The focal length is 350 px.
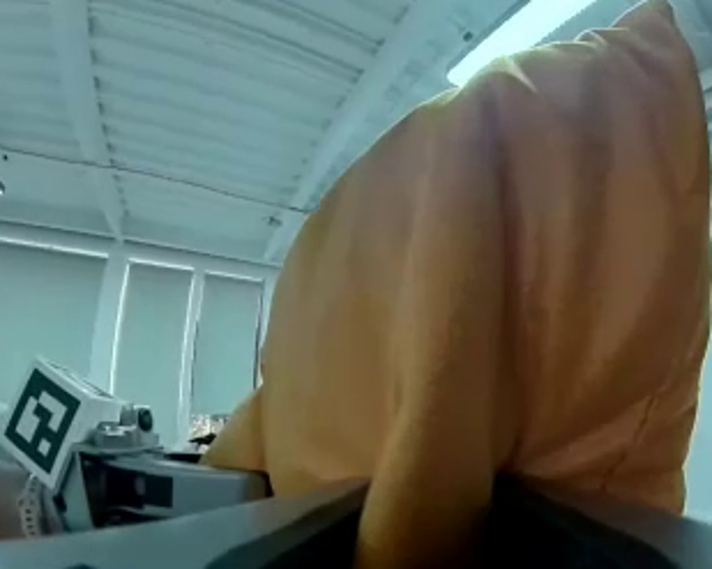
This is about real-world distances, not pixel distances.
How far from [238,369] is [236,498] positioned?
4.297 m

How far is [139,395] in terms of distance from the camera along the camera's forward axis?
3.664 meters

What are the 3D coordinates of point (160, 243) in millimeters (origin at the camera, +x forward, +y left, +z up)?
(3905, 2234, 479)

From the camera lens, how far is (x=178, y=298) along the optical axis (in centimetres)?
413.8

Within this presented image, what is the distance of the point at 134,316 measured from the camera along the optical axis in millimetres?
3901

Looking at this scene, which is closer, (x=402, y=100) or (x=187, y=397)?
(x=402, y=100)

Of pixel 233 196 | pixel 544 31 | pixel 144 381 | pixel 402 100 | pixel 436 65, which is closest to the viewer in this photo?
pixel 544 31

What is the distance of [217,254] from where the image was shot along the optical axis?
13.707 feet

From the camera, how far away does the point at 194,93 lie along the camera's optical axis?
2166mm

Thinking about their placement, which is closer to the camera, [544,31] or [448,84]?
[544,31]

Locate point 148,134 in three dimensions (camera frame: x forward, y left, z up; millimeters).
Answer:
(2532, 1628, 1138)

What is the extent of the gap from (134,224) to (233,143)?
1.957 m

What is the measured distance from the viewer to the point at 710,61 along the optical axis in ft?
3.825

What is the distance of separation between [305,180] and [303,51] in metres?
1.100

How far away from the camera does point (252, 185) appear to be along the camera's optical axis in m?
3.203

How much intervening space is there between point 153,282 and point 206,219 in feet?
3.448

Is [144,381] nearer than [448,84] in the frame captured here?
No

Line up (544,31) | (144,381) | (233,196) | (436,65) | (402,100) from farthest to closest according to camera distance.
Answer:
(144,381) → (233,196) → (402,100) → (436,65) → (544,31)

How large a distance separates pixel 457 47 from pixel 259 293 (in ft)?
11.908

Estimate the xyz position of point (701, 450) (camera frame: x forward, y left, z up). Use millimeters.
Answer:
(1002, -1575, -784)

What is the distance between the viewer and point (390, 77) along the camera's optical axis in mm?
1711

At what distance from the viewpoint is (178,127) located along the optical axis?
2476 mm

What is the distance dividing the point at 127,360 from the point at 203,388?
3.003ft
